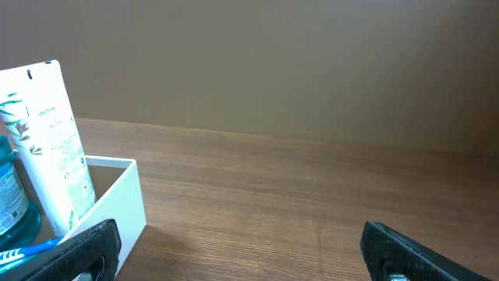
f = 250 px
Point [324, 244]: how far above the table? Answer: Around 0.0 in
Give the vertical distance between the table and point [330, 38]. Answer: Around 9.1 in
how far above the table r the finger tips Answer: Around 7.4 in
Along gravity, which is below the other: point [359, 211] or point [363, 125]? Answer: Point [359, 211]
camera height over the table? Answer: Around 10.3 in
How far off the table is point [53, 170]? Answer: Around 4.7 in
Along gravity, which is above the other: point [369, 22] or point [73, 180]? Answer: Point [369, 22]
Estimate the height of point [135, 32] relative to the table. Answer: Around 8.7 in
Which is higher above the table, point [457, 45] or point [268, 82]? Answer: Point [457, 45]
